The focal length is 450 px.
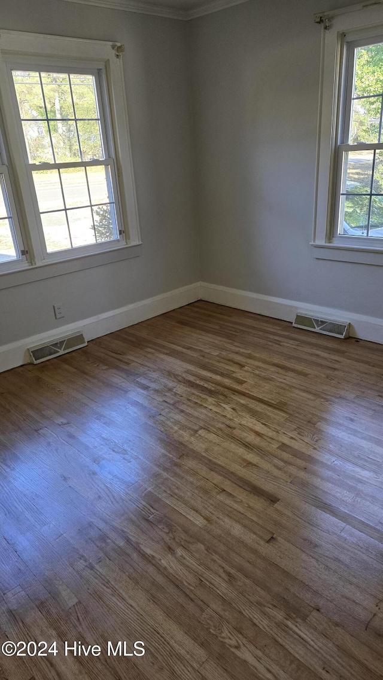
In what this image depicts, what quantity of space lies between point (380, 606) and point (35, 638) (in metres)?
1.23

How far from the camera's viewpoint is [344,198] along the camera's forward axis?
140 inches

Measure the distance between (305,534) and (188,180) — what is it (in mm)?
3628

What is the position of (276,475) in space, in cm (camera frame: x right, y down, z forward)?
(43, 68, 226)

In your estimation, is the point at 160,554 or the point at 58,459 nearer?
the point at 160,554

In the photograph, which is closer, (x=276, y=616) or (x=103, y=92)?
(x=276, y=616)

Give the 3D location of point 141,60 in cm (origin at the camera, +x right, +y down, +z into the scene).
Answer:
(-43, -240, 386)

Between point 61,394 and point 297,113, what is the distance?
2839mm

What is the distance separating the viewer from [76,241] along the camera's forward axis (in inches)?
149

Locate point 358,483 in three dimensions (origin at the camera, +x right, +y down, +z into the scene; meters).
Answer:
(0.81, 0.69, 2.17)

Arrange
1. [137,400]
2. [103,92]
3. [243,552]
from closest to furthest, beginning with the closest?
[243,552] → [137,400] → [103,92]

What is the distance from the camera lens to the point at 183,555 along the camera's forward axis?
1848 millimetres

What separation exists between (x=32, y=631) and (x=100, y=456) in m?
0.99

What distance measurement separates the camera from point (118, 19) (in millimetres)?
3629

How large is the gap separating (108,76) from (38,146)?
2.91 ft

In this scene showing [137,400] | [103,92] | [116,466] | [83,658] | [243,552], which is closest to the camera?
[83,658]

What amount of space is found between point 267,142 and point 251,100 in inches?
15.0

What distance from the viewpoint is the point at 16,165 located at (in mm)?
3262

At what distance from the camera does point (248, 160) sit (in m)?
4.07

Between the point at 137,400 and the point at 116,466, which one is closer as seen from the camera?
the point at 116,466

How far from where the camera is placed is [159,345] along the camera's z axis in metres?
3.87

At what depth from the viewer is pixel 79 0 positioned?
3.34m

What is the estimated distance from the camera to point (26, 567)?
1847mm
